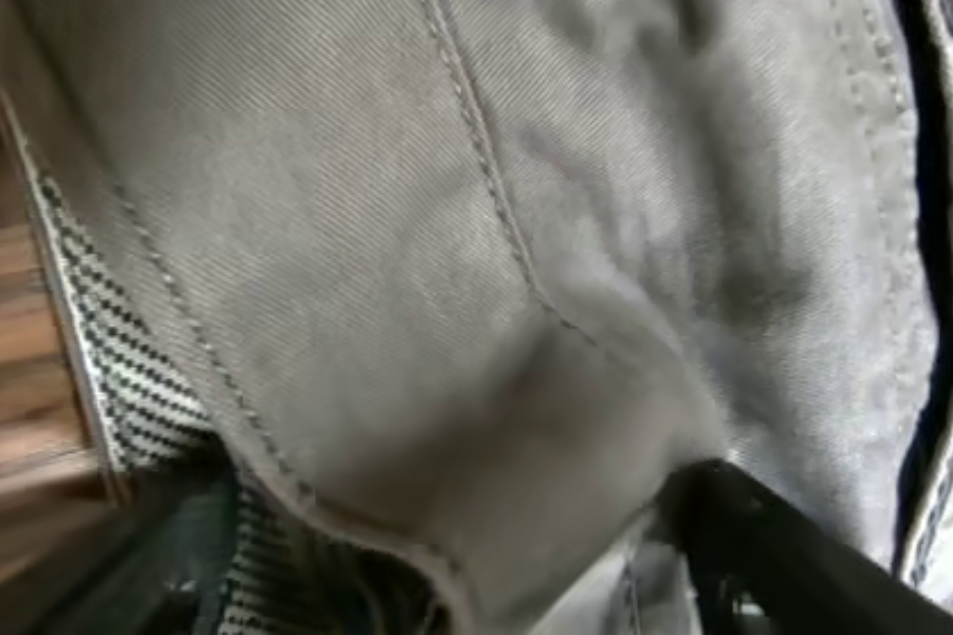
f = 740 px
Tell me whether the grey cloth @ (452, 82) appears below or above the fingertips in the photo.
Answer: Above.
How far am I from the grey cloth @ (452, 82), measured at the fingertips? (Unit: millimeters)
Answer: 52 millimeters.
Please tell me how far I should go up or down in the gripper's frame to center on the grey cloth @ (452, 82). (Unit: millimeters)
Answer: 48 millimeters up.
